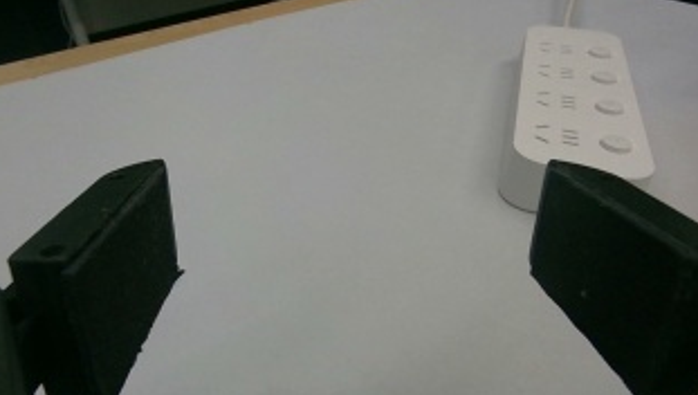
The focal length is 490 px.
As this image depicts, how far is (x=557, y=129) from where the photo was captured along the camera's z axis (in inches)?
10.86

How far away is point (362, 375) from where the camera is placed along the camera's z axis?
187 mm

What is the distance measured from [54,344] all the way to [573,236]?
9.2 cm

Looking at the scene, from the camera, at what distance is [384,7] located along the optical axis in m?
0.549

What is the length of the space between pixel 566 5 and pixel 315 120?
14.71 inches

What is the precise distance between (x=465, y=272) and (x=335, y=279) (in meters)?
0.061

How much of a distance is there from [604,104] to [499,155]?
66mm

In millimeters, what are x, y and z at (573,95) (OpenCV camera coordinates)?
(137, -63, 308)

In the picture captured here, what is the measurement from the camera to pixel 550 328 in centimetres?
20.6

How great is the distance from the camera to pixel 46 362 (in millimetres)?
71

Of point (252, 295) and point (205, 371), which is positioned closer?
point (205, 371)

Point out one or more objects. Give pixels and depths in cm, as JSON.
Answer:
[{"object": "strip", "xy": [582, 111], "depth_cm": 29.3}]

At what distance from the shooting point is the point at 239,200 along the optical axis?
27.2 cm

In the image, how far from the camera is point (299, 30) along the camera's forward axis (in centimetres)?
49.1

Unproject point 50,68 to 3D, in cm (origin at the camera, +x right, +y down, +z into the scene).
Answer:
(-27.4, -11.9, 43.3)

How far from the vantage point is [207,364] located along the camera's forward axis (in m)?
0.189

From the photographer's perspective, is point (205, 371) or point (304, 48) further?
point (304, 48)

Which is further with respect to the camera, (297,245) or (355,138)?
(355,138)
